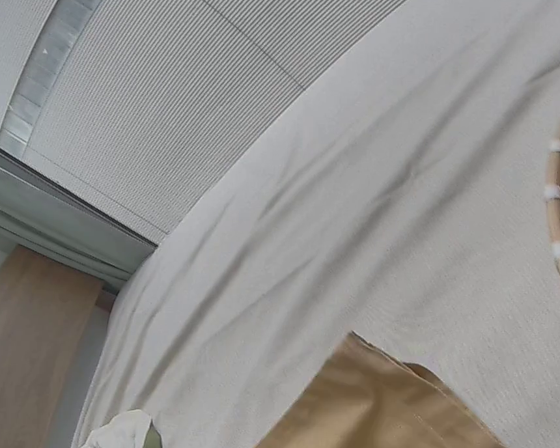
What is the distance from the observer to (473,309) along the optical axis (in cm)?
20.9

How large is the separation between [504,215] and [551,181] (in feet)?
0.365

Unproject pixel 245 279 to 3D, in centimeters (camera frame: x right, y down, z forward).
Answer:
(-5.1, 8.0, 49.5)

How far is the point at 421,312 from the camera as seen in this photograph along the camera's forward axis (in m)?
0.241

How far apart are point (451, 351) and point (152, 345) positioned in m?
0.620

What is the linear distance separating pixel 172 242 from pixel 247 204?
1.449 ft

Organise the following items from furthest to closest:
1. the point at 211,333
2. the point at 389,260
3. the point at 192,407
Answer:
the point at 211,333 → the point at 192,407 → the point at 389,260

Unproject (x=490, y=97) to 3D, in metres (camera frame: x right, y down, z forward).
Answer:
(0.222, -0.146, 0.328)

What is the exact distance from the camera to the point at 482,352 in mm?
185

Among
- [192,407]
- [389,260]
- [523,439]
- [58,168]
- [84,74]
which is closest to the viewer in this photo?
[523,439]

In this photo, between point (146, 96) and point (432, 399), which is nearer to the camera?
point (432, 399)

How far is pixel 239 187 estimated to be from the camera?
82.9cm

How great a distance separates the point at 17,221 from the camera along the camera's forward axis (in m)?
1.077

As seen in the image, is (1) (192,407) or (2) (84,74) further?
(2) (84,74)

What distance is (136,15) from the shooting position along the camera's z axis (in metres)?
0.936

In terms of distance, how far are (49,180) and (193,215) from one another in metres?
0.642

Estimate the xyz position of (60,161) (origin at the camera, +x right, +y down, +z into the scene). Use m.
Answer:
(-0.803, -0.262, 1.148)

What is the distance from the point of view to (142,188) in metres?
1.212

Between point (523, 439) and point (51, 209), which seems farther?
point (51, 209)

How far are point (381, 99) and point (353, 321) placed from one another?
1.247 ft

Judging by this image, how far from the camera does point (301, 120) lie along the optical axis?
0.773 metres

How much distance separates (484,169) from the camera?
278 mm

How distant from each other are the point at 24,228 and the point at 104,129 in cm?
47.3
